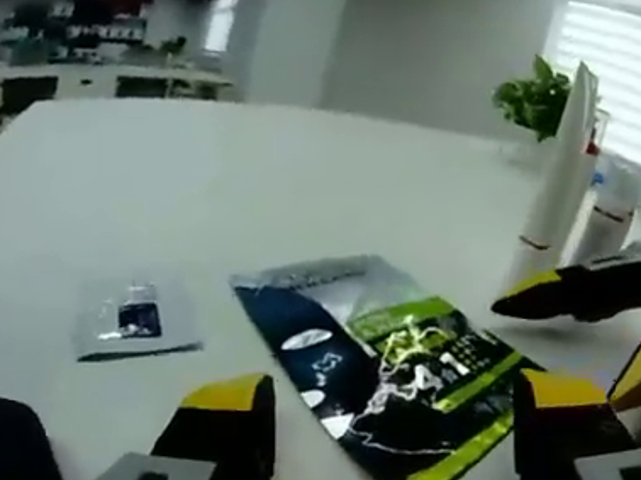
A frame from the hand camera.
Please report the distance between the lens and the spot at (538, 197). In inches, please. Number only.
10.3
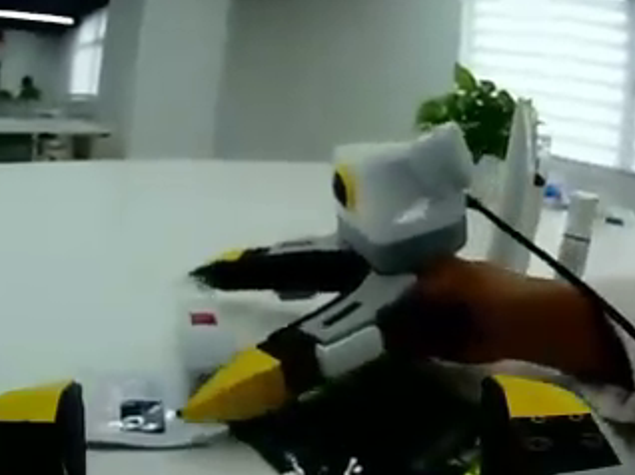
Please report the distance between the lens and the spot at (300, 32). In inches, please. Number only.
130.7
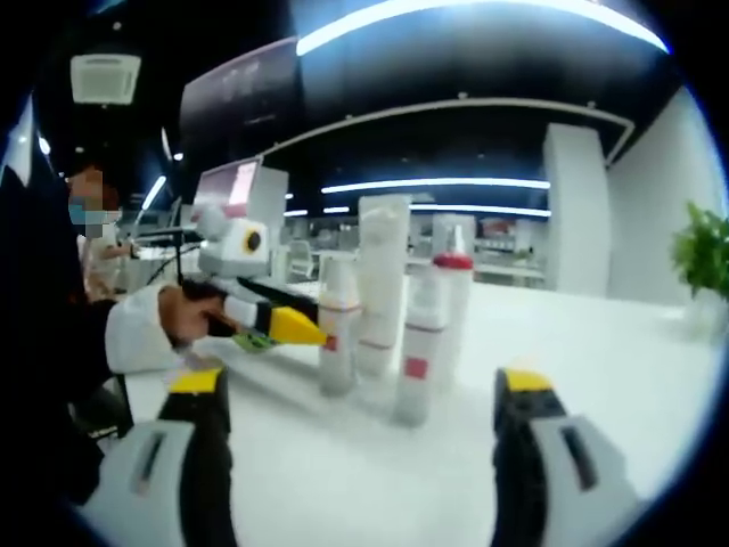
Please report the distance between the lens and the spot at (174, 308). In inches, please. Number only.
7.8
